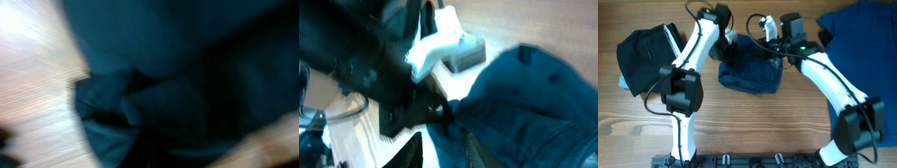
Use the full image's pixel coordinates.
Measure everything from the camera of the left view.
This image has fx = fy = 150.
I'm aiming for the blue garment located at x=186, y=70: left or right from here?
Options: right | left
right
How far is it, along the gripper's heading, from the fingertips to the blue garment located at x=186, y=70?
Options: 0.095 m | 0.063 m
0.095 m
